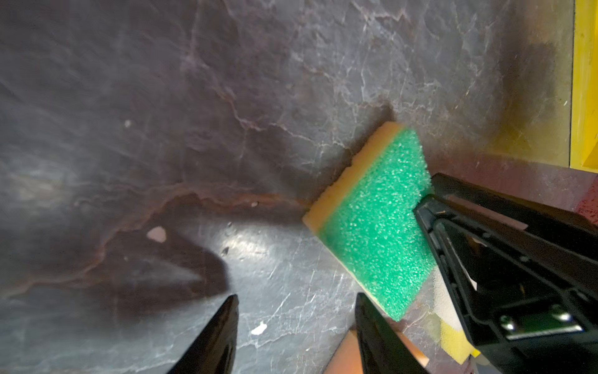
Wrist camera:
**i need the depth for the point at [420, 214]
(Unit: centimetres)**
The point at [420, 214] sits about 12.2 centimetres away.

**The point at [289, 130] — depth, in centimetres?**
Roughly 9.2 centimetres from the viewpoint.

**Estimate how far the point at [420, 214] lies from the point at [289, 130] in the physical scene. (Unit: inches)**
I get 3.5 inches.

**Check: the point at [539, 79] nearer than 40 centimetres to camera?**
Yes.

